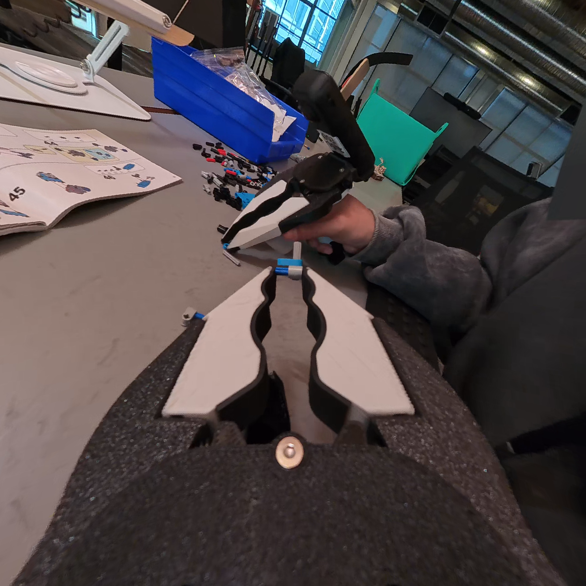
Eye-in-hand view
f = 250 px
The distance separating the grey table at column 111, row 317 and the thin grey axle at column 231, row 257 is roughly 127 millimeters.
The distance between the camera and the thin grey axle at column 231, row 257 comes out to 270 millimeters.
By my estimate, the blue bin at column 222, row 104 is 476 millimeters from the camera.
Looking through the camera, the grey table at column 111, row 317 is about 173 millimeters away.
